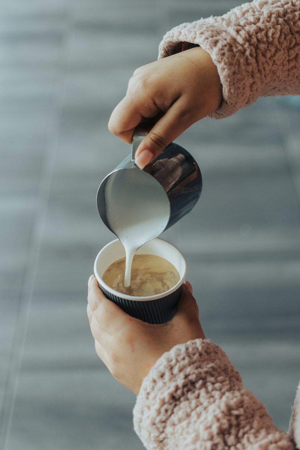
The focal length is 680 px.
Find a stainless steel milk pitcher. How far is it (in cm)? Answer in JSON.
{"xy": [164, 174], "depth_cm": 57.0}
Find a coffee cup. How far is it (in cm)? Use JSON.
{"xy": [143, 304], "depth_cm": 60.1}
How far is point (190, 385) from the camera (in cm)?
53.2
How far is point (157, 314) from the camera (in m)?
0.616
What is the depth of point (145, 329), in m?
0.603
